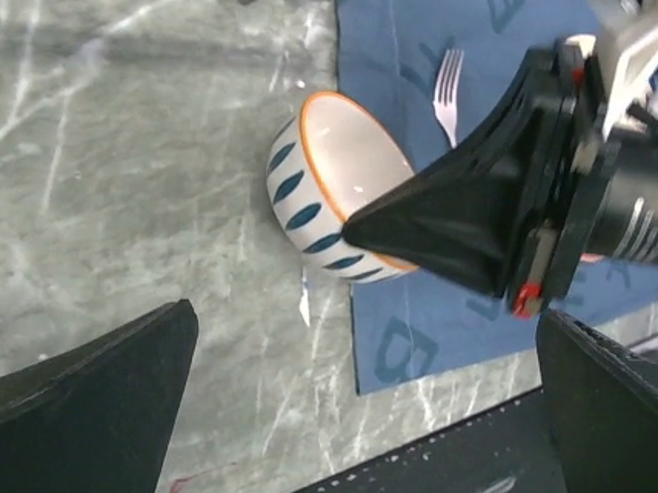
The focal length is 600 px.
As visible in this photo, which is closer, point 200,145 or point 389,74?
point 200,145

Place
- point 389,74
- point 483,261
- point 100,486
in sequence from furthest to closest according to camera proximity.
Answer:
point 389,74 > point 483,261 > point 100,486

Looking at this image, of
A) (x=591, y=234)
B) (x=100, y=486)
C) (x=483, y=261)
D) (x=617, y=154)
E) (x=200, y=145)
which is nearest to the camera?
(x=100, y=486)

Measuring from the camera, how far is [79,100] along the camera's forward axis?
306 mm

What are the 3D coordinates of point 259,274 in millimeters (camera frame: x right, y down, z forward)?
(-41, 16, 365)

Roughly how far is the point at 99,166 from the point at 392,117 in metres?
0.195

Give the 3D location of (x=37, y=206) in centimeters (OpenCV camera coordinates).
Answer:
(-13.7, -1.9, 29.7)

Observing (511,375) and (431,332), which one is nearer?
(431,332)

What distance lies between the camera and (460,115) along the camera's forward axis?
17.79 inches

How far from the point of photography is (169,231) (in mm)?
334

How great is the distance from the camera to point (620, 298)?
0.603 m

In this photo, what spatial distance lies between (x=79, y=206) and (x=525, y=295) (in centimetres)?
21.7

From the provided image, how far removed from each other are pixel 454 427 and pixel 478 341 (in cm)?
7.0

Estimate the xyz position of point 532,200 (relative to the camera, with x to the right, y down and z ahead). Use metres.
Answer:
(0.080, -0.018, 0.231)

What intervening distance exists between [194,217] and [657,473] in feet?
0.959

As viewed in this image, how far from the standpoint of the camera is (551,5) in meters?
0.514

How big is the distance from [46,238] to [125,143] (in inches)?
2.39

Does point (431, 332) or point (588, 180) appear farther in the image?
point (431, 332)

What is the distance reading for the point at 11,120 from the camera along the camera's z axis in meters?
0.289

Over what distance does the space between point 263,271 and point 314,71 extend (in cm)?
13.0

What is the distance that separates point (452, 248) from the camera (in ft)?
0.893

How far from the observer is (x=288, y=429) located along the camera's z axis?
380mm

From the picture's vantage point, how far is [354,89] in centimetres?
39.5
